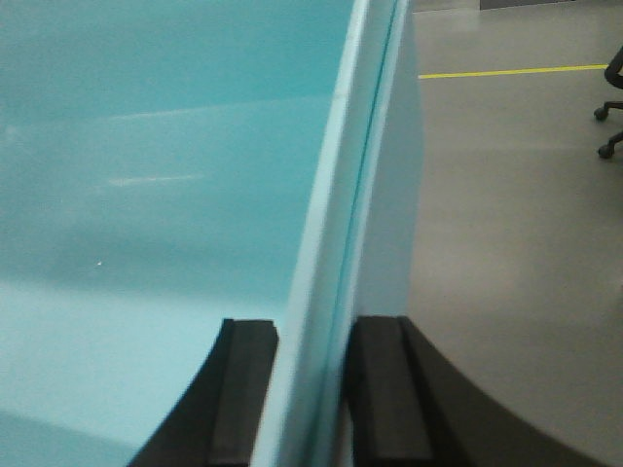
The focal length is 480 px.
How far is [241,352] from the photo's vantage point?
9.4 cm

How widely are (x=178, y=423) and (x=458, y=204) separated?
180.8cm

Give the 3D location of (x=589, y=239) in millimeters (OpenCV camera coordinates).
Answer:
(893, 71, 1559)

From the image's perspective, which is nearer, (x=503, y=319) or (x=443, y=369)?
(x=443, y=369)

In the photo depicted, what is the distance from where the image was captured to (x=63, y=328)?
0.238 meters

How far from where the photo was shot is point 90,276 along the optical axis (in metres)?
0.247

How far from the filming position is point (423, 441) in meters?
0.077

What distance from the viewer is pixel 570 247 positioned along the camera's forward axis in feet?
5.100

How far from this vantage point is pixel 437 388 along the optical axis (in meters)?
0.082

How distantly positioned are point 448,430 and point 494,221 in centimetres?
173.6

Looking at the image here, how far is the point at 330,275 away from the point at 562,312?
1.538 m

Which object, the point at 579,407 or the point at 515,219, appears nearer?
the point at 579,407

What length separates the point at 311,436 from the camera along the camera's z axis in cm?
9.7

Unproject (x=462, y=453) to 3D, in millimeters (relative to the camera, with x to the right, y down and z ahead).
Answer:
(20, 31, 64)

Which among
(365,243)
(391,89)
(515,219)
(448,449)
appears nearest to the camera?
(448,449)

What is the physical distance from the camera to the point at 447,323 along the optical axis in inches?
59.09

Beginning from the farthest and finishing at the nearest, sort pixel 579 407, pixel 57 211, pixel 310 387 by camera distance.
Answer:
pixel 579 407
pixel 57 211
pixel 310 387

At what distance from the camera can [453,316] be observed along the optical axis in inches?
60.08

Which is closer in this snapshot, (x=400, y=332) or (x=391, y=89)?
(x=400, y=332)

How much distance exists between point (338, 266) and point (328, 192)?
1.8 centimetres

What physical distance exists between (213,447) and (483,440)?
0.127ft

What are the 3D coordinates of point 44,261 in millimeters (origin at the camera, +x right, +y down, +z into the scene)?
(-143, 23, 261)

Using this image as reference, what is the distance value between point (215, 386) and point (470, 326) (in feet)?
5.015
